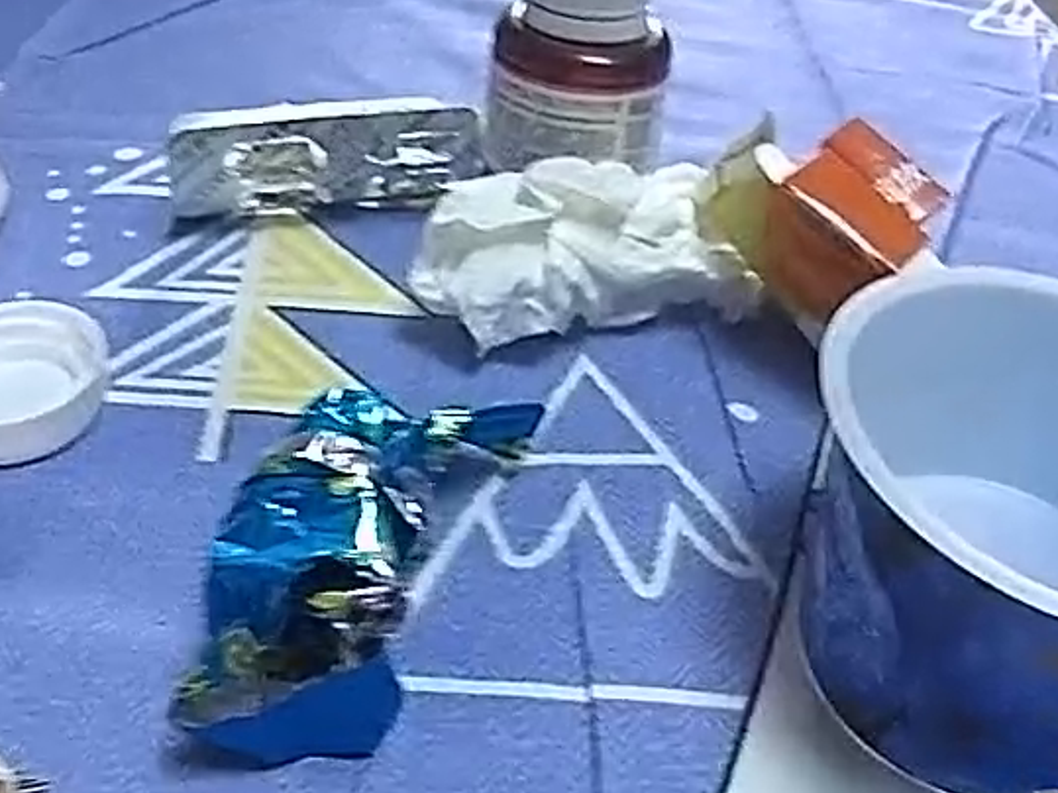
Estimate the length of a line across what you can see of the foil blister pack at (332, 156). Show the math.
Actual size ≈ 7.5 cm
Endpoints: (168, 169), (479, 145)
Size in the image = √((479 − 168)² + (169 − 145)²) = 312 px
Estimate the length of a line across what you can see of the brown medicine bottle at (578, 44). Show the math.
Actual size ≈ 4.3 cm
Endpoints: (491, 44), (672, 44)
Size in the image = 672 − 491 = 181 px
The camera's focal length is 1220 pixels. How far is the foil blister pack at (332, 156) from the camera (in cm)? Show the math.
Distance = focal length × actual size / size in the image = 1220 × 7.5 / 312 = 29.3 cm
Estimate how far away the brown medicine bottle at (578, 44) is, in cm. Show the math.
Distance = focal length × actual size / size in the image = 1220 × 4.3 / 181 = 29.0 cm
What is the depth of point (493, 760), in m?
0.183
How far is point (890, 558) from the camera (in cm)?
16.3
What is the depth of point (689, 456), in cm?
23.7
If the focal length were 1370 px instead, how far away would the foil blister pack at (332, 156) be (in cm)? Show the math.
Distance = focal length × actual size / size in the image = 1370 × 7.5 / 312 = 32.9 cm
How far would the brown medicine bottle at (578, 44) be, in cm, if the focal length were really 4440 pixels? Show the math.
Distance = focal length × actual size / size in the image = 4440 × 4.3 / 181 = 105.5 cm
